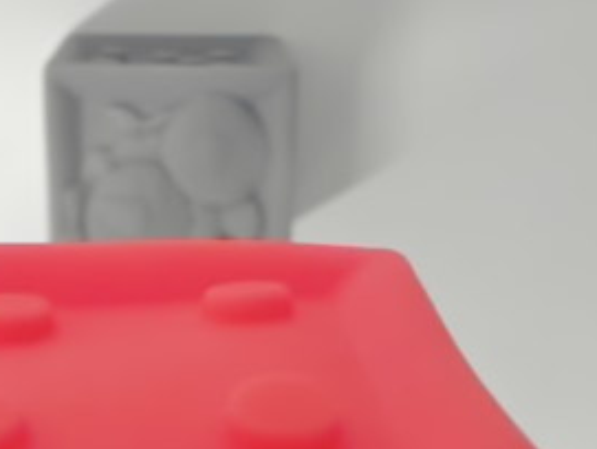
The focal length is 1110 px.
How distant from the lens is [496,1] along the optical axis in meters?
0.288

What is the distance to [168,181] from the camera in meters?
0.241

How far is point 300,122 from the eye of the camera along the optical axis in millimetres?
291

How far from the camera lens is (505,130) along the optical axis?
11.73 inches

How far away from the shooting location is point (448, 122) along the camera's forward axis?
0.295 m

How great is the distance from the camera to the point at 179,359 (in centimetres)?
8.7

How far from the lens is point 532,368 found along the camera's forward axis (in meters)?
0.318

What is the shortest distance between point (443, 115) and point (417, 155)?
0.012m

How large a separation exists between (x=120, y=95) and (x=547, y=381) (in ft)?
0.503

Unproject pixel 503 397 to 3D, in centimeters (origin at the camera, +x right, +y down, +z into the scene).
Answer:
(5.6, 4.8, 32.0)

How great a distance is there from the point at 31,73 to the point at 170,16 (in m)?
0.038

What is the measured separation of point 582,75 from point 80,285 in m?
0.222

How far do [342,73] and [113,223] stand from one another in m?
0.080

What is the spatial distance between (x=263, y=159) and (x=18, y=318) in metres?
0.154

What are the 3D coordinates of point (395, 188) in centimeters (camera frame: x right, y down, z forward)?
(2.5, -1.0, 29.9)

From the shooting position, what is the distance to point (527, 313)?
0.313 metres

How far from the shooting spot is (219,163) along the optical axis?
240mm

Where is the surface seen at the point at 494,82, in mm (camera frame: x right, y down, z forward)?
(49, -36, 294)
